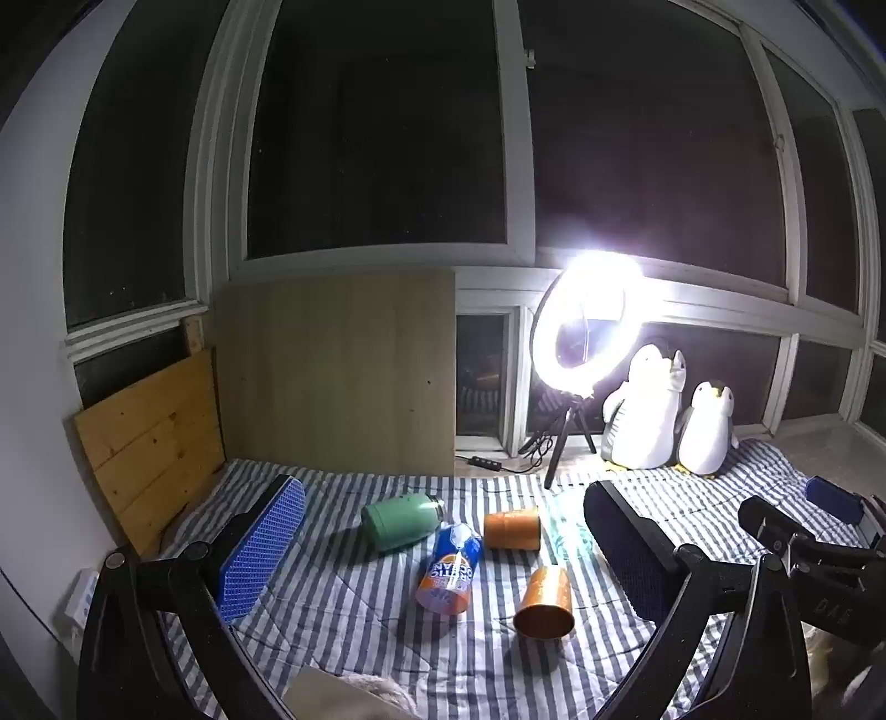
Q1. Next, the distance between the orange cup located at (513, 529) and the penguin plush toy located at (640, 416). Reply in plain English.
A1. Straight-line distance, the orange cup located at (513, 529) to the penguin plush toy located at (640, 416): 40.8 cm.

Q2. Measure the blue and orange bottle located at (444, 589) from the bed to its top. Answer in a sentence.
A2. In this pose, the height of the blue and orange bottle located at (444, 589) is 6.3 cm.

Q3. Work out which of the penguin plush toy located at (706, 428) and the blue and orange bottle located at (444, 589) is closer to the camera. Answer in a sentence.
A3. Out of the penguin plush toy located at (706, 428) and the blue and orange bottle located at (444, 589), closest to the camera is the blue and orange bottle.

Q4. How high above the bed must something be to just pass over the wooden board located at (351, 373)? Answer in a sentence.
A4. Measured up from the bed, the highest point of the wooden board located at (351, 373) is at 37.7 cm.

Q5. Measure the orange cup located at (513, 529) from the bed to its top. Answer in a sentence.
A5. The orange cup located at (513, 529) rises 6.5 cm from the bed.

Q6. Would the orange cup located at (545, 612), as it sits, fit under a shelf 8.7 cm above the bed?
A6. yes

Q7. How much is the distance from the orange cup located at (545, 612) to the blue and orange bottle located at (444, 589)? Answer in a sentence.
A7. Measured point to point, the orange cup located at (545, 612) and the blue and orange bottle located at (444, 589) are 13.0 cm apart.

